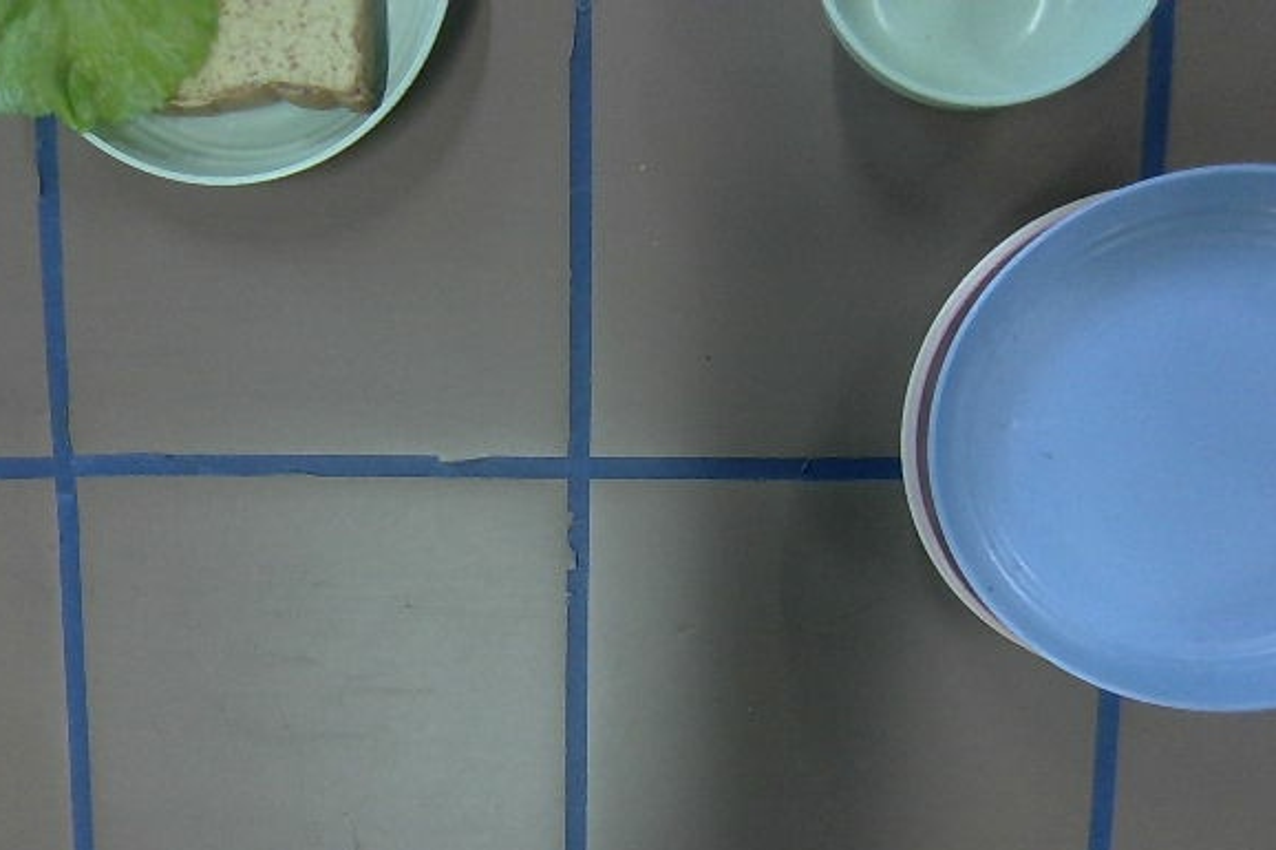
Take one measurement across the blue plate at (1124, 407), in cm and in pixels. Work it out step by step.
Real size ≈ 20.1 cm
Opposite edges: (1121, 190), (1121, 692)
Apparent size = 692 - 190 = 502 px
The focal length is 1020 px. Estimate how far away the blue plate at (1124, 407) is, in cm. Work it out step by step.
Depth = focal length * real size / apparent size = 1020 * 20.1 / 502 = 40.8 cm
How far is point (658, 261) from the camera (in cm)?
45.2
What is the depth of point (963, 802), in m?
0.472
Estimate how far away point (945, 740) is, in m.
0.469
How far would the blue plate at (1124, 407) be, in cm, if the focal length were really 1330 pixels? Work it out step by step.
Depth = focal length * real size / apparent size = 1330 * 20.1 / 502 = 53.3 cm
